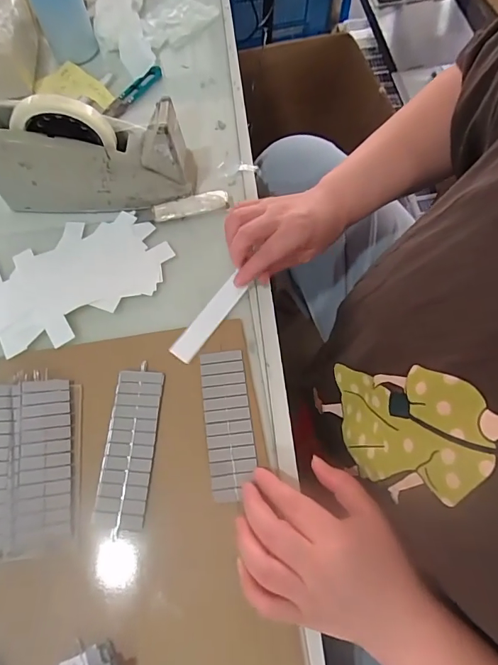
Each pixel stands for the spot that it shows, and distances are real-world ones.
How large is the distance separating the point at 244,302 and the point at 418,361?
0.596 feet

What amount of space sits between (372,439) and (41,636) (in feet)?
0.943

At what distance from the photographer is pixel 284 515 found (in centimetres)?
31.9

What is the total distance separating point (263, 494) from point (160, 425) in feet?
0.338

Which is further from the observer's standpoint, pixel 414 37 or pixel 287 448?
pixel 414 37

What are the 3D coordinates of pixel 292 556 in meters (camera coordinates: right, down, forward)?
(0.028, 0.151, 0.303)

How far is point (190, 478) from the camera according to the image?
357 millimetres

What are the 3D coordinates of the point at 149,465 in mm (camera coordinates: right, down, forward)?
(-86, 110, 355)

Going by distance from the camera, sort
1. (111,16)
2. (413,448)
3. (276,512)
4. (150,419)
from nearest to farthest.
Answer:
(413,448) → (276,512) → (150,419) → (111,16)

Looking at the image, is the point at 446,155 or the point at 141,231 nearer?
the point at 446,155

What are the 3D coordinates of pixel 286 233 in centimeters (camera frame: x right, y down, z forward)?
(3.3, -9.4, 38.7)

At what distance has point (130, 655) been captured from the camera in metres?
0.316

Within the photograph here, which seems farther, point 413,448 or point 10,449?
point 10,449

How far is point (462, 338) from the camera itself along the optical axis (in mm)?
265

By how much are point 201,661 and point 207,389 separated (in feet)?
0.632

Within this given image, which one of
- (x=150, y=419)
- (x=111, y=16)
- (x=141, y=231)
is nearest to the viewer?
(x=150, y=419)

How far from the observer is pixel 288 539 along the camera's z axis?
1.011 feet

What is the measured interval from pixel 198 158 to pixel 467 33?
1.183 meters

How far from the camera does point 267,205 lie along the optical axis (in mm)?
403

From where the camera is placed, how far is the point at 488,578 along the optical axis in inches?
9.67

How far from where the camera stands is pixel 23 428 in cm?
34.4

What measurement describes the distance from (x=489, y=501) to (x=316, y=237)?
0.825 feet

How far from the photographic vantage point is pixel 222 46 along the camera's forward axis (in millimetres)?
549
